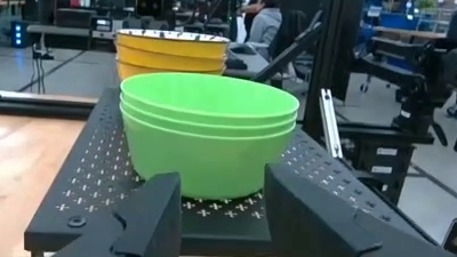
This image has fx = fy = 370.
1. Checking: how far is the black perforated rack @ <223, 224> from my camera right now?
0.209 m
2. Teleop check — nudging the hand 0.05 m forward, would it still be short of the plain bright green plastic bowl @ <221, 130>?
yep
3. need to line the fingers up with the black perforated rack, which way, left or right?
right
4. In which lateral direction, left or right, does the plain bright green plastic bowl @ <221, 130> sit relative to the gripper?
right
5. Determine, in the wrist camera frame, whether the TCP must shift up or down to point straight at the black perforated rack.
down
